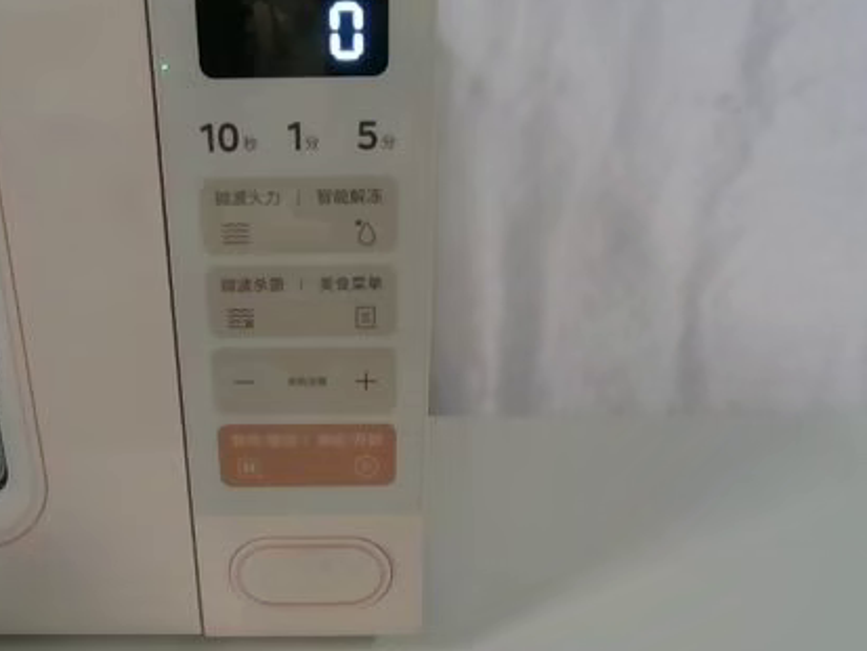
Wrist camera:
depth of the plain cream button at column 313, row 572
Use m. 0.290
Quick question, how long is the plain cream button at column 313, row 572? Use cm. 5.7
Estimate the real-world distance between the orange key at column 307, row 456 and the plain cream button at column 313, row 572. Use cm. 4.5
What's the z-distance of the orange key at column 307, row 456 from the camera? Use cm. 27.2
